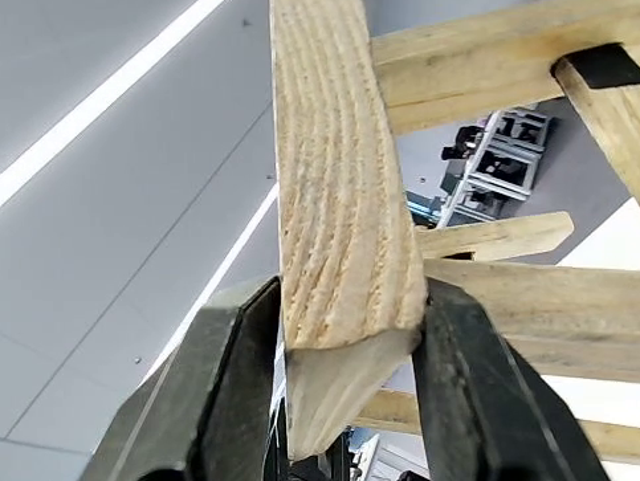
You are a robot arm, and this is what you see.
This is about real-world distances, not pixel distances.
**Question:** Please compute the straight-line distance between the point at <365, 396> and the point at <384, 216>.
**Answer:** 0.04 m

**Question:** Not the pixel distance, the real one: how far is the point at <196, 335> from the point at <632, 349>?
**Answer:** 0.09 m

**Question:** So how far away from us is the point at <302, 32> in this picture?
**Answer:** 0.13 m

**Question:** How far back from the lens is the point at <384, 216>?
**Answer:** 0.09 m

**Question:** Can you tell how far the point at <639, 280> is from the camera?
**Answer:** 0.09 m

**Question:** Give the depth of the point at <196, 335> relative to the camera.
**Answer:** 0.07 m

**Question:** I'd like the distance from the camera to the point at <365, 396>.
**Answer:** 0.09 m

